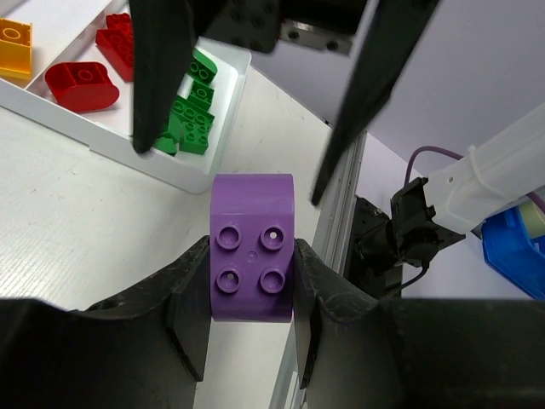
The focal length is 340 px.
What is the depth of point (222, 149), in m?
0.439
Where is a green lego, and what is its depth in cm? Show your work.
Location: (201, 94)
Endpoints: (190, 90), (211, 100)
Size in pixels = √((211 - 190)² + (100 - 90)²) = 23 px
Actual size ≈ 3.1 cm
Depth = focal length × actual size / size in pixels = 340 × 3.1 / 23 = 45.8 cm
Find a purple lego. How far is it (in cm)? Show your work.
Location: (252, 209)
Endpoints: (252, 175), (252, 319)
Size in pixels = 319 - 175 = 144 px
Actual size ≈ 5.7 cm
Depth = focal length × actual size / size in pixels = 340 × 5.7 / 144 = 13.5 cm
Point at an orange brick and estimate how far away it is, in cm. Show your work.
Location: (15, 34)
Endpoints: (15, 22), (15, 77)
Size in pixels = 77 - 22 = 55 px
Actual size ≈ 5.5 cm
Depth = focal length × actual size / size in pixels = 340 × 5.5 / 55 = 34.0 cm
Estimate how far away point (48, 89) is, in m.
0.346
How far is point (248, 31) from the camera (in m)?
0.170
